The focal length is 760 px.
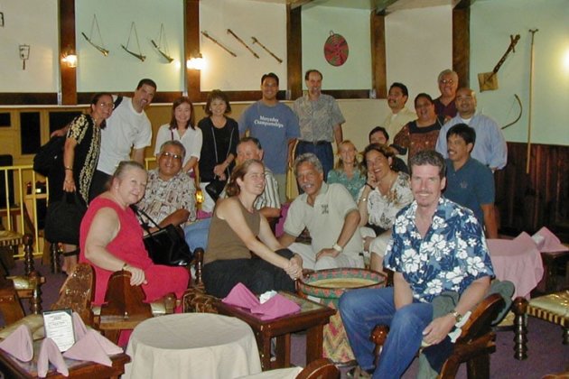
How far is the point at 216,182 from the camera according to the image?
6.33 metres

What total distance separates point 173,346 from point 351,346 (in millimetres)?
1081

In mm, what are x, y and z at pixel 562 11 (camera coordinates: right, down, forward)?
(2911, -1870, 7980)

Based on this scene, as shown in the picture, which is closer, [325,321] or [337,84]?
[325,321]

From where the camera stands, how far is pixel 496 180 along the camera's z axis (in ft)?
29.0

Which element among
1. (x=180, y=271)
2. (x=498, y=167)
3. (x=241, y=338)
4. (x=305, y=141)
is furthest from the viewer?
(x=305, y=141)

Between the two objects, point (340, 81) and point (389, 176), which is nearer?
point (389, 176)

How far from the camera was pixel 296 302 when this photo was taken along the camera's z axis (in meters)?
3.69

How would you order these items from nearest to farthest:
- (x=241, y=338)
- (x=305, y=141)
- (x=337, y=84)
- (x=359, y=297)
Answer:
(x=241, y=338) < (x=359, y=297) < (x=305, y=141) < (x=337, y=84)

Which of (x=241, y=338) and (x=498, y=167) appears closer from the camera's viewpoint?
(x=241, y=338)

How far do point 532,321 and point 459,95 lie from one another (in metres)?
2.03

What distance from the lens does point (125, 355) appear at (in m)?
2.88

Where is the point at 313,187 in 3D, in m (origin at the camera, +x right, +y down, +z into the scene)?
(0.19, -0.01, 4.93)

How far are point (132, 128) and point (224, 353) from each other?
357 centimetres

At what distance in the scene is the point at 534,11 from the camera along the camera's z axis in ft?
27.2

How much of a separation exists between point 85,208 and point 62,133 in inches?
28.6

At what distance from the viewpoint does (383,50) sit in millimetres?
10219

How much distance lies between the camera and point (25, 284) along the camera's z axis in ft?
15.3

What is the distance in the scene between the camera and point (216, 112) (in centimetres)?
646

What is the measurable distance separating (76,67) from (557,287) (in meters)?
5.29

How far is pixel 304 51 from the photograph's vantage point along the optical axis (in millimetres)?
9750

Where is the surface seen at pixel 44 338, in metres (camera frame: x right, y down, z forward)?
(-0.90, 0.56, 2.86)

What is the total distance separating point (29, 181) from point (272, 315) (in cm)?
671
